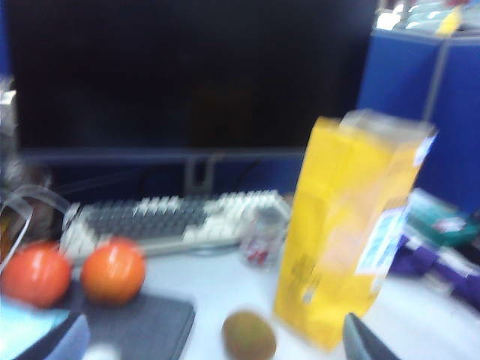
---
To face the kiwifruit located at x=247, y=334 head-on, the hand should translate 0.4 inches right and 10.5 inches down.
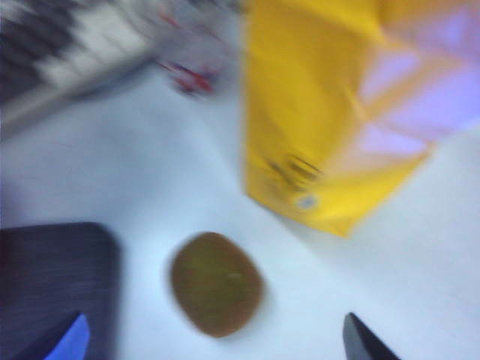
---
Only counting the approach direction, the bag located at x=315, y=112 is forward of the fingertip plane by 2.7 inches.
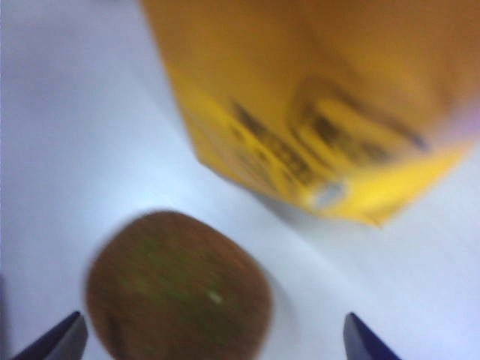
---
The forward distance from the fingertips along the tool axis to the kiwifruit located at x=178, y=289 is 0.7 inches.
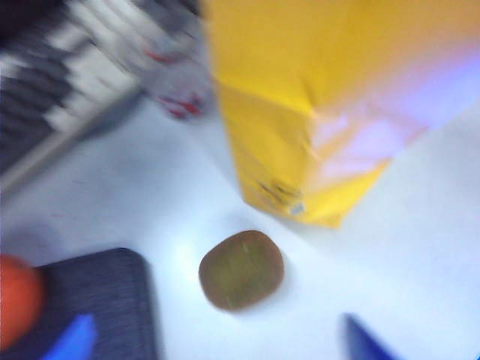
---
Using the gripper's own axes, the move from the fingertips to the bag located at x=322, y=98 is 1.5 inches right, 1.7 inches up and 2.6 inches forward.
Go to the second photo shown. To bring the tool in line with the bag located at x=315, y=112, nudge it right.
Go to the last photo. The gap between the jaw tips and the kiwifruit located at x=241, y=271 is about 7.2 inches.
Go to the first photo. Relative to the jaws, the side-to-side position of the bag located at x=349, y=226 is 4.8 inches right.
